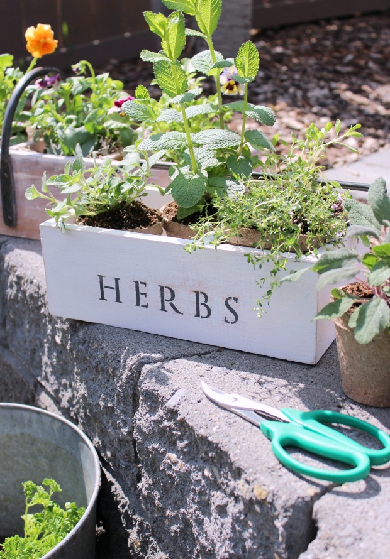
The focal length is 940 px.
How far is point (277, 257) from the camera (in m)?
0.817
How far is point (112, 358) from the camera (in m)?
0.909
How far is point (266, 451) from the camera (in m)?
0.751
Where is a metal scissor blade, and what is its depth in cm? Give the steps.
Position in the image: (241, 405)
Endpoints: (202, 387), (289, 421)
Span in pixels = sqrt((289 - 202)^2 + (421 - 387)^2) = 93 px
Actual span: about 7.8 cm
Distance = focal length * actual span / span in pixels = 940 * 7.8 / 93 = 78.8 cm
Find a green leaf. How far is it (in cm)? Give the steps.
Position in the image: (174, 36)
Endpoints: (172, 60), (177, 10)
Span in pixels = sqrt((177 - 172)^2 + (60 - 10)^2) = 50 px
Actual span: about 4.5 cm
Distance = focal length * actual span / span in pixels = 940 * 4.5 / 50 = 84.6 cm
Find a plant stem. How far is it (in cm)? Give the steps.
Position in the image: (217, 83)
Endpoints: (209, 36), (223, 129)
Span in pixels = sqrt((223 - 209)^2 + (129 - 36)^2) = 94 px
Actual span: about 8.6 cm
Distance = focal length * actual span / span in pixels = 940 * 8.6 / 94 = 86.0 cm
